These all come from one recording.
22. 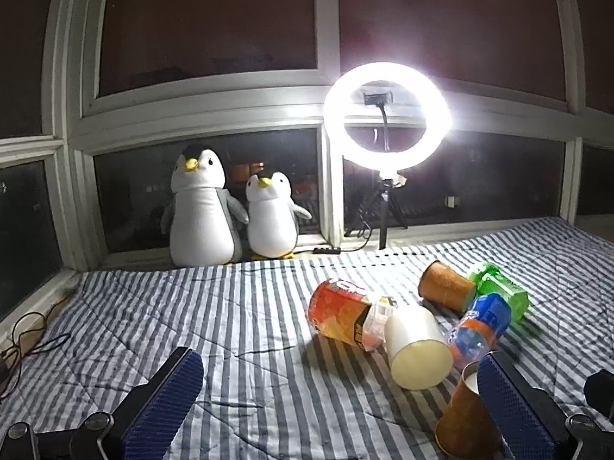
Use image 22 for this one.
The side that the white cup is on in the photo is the right.
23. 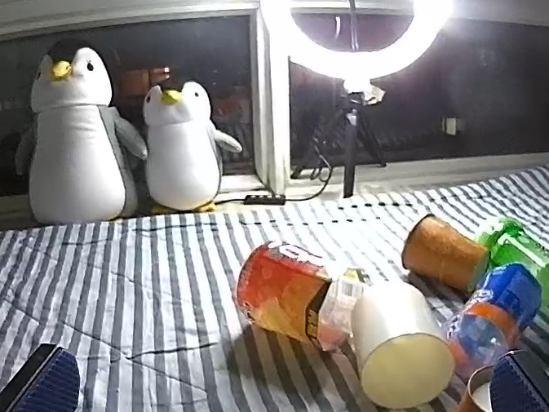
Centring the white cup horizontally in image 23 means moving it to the left.
